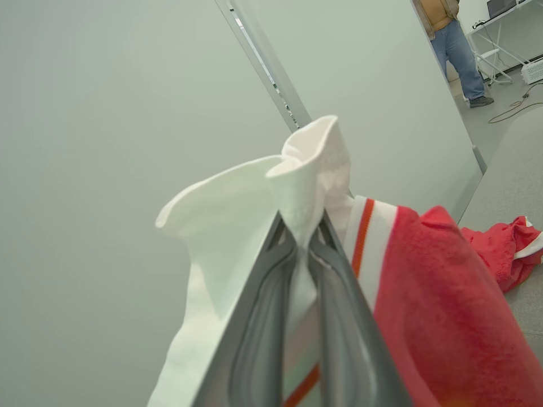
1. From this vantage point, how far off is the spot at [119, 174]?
47.4 centimeters
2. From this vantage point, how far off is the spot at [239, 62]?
63.2 centimeters
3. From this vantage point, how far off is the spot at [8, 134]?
39.7 centimeters
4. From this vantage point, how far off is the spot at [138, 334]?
47.1 centimeters
